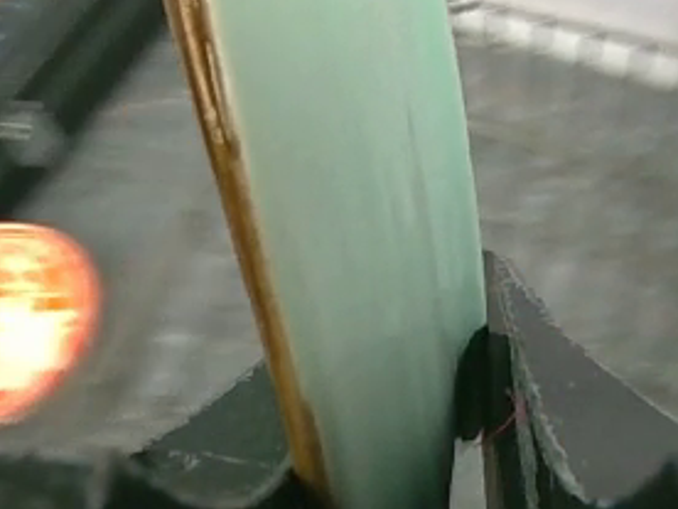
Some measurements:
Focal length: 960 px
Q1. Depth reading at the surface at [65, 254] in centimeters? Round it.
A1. 54 centimetres

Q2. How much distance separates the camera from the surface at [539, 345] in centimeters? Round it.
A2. 10 centimetres

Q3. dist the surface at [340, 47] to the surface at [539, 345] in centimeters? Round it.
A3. 5 centimetres

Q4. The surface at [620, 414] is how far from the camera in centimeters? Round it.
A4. 9 centimetres

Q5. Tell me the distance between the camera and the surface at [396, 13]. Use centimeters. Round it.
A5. 8 centimetres

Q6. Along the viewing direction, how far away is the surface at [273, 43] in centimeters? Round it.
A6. 7 centimetres

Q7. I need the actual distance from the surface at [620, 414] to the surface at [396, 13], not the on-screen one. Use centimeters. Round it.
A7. 4 centimetres

